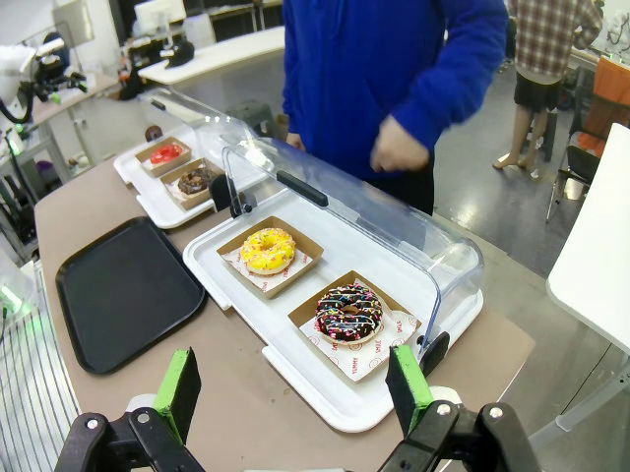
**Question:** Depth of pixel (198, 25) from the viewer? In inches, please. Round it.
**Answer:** About 117 in

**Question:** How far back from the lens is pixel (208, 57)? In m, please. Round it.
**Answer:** About 1.86 m

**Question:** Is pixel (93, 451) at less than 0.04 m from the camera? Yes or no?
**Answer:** No

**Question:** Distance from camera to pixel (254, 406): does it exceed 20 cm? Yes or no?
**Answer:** Yes

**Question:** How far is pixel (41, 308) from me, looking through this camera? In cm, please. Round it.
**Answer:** About 72 cm

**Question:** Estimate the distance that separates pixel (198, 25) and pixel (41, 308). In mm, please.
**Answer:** About 3290 mm

